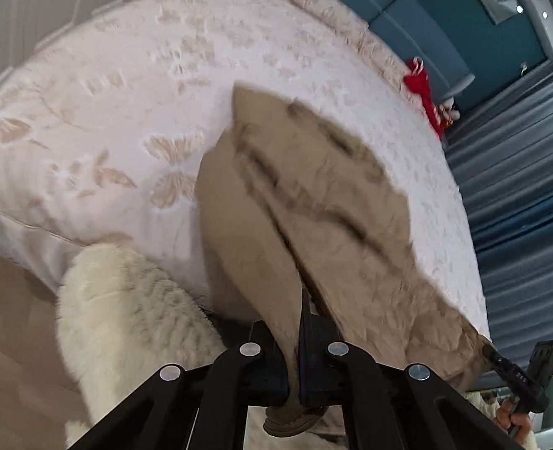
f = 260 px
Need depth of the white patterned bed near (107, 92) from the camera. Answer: 28.6 centimeters
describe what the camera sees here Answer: A dark gripper is over the edge of a bed with a pale leaf-print cover, where a brown garment or cloth is laid out and hangs down to the jaws, with something fluffy and cream-coloured beside it.
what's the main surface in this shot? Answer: It's a bed with a pale, leaf-patterned cover.
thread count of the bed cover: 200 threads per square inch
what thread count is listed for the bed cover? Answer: 200 threads per square inch
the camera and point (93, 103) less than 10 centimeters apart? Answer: no
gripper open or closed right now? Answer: It looks closed or nearly closed, with brown fabric at the jaws.
